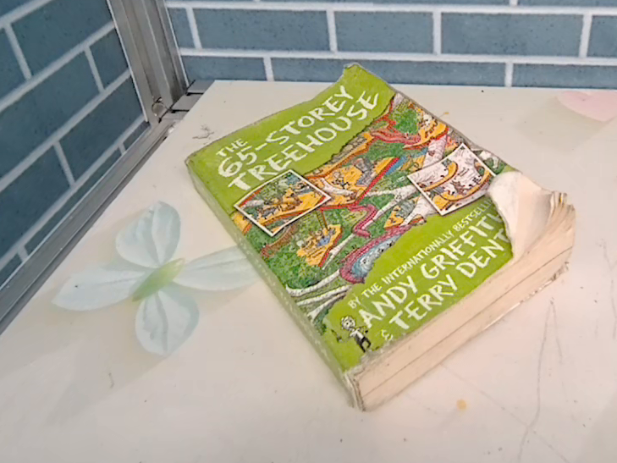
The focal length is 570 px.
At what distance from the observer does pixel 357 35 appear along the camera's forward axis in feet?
1.55

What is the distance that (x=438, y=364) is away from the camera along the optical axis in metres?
0.25

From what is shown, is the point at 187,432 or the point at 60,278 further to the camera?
the point at 60,278

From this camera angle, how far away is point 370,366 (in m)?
0.23

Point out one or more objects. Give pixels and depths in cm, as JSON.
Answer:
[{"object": "green paperback book", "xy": [377, 228], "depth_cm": 28.0}]

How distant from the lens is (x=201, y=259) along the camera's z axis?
33.4 cm

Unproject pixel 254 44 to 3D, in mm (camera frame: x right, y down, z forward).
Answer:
(-43, -154, 507)

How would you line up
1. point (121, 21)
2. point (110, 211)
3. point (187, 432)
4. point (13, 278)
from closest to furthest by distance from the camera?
point (187, 432) → point (110, 211) → point (13, 278) → point (121, 21)

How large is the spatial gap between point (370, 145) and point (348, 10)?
180 mm

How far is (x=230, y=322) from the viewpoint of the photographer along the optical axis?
0.30 m

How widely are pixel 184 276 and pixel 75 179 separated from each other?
0.20 m

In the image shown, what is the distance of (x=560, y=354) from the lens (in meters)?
0.24

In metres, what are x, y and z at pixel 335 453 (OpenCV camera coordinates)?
(0.014, 0.080, 0.235)

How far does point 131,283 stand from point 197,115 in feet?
0.56

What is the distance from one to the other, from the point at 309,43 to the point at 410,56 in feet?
0.29

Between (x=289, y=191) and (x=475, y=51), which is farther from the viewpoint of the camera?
(x=475, y=51)

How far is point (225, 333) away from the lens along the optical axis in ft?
0.96

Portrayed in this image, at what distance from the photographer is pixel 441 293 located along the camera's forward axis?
24.0cm
